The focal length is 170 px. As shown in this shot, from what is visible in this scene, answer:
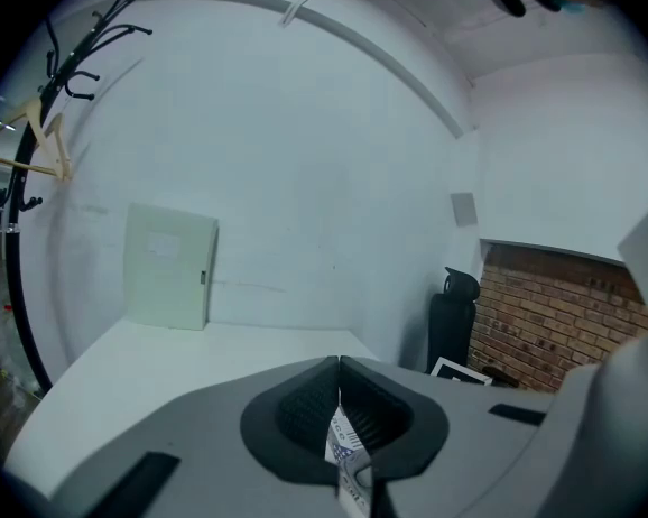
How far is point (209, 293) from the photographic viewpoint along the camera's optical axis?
473 millimetres

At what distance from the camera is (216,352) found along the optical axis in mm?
352

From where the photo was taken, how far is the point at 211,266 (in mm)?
471

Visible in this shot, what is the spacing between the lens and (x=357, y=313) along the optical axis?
0.694 m

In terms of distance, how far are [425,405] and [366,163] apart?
2.505 feet

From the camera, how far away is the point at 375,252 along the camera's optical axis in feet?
2.297

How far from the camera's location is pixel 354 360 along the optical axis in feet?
0.301

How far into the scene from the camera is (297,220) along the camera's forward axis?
0.563m

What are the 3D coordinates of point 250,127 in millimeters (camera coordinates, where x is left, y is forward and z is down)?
(243, 465, -431)

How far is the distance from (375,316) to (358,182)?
59.3cm

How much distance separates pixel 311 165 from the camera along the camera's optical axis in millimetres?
560

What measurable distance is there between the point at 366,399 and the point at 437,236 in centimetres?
106.1

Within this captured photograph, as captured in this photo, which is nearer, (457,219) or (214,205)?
(214,205)

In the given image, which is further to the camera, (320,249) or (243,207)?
(320,249)

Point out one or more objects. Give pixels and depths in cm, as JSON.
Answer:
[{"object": "wall", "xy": [278, 230], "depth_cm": 54.3}]

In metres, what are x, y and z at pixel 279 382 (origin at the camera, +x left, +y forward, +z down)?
(0.022, 0.068, 0.058)

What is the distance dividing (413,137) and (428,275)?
0.776 m
